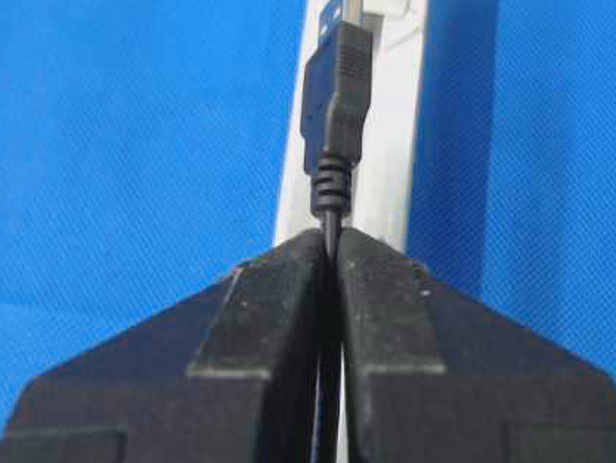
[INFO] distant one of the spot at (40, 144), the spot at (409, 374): spot at (40, 144)
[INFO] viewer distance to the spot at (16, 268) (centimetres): 23.6
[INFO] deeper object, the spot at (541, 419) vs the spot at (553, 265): spot at (553, 265)
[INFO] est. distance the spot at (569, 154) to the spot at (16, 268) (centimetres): 14.4
